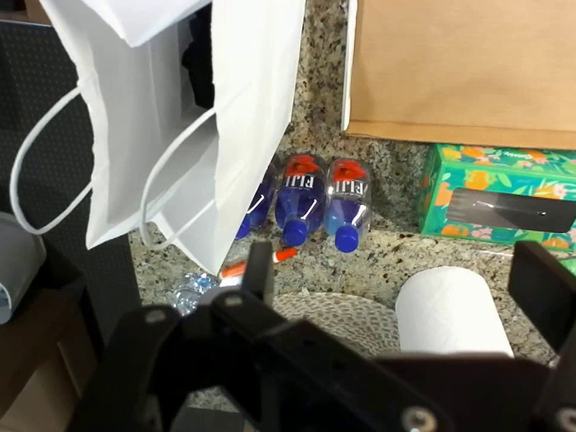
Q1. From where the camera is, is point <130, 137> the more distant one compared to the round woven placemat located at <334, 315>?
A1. Nope

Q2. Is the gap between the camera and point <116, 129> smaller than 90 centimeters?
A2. Yep

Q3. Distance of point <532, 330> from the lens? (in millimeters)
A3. 691 millimeters

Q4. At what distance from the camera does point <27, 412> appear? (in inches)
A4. 76.6 inches

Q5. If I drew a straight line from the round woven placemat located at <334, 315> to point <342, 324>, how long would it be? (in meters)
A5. 0.026 meters

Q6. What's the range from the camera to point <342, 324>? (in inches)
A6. 28.7 inches

